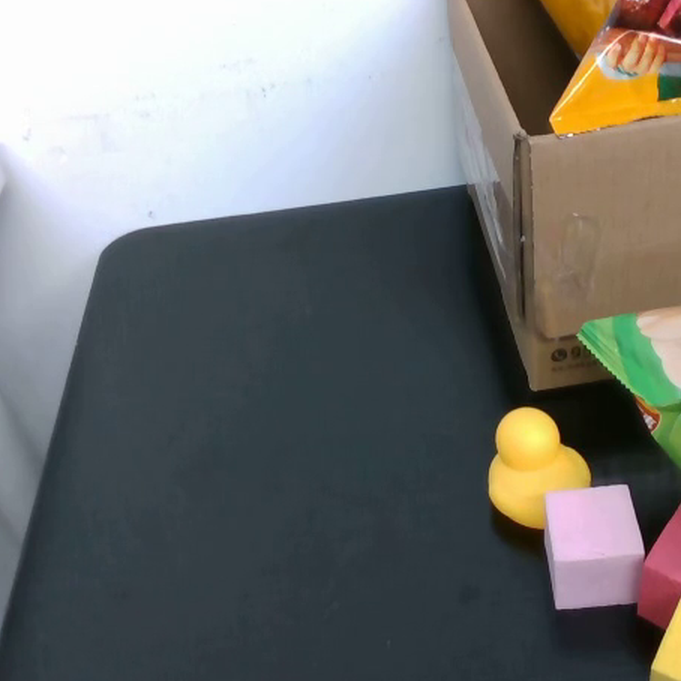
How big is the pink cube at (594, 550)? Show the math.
True span ≈ 4.7 cm
Edge pixels: (589, 490), (600, 605)
Span in pixels = √((600 - 589)² + (605 - 490)²) = 116 px
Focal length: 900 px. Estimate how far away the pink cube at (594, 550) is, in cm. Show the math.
Depth = focal length × true span / span in pixels = 900 × 4.7 / 116 = 36.5 cm
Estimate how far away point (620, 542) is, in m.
0.37
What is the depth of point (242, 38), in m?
0.57
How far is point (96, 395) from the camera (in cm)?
51.0
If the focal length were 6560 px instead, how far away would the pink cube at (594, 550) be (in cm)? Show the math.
Depth = focal length × true span / span in pixels = 6560 × 4.7 / 116 = 265.8 cm
